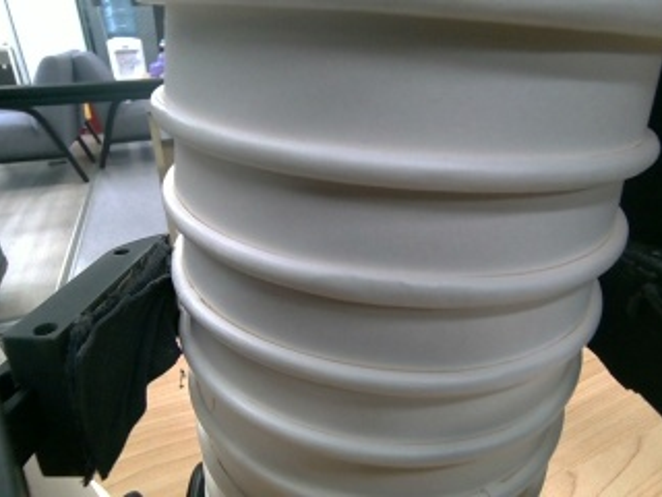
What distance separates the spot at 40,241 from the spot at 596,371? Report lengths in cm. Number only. 235.7
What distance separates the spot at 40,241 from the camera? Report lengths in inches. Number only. 82.7
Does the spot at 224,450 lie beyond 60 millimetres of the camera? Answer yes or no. Yes.
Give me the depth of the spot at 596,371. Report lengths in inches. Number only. 14.3
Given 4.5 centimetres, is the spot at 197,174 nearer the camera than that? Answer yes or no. No.
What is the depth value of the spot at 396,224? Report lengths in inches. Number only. 1.9
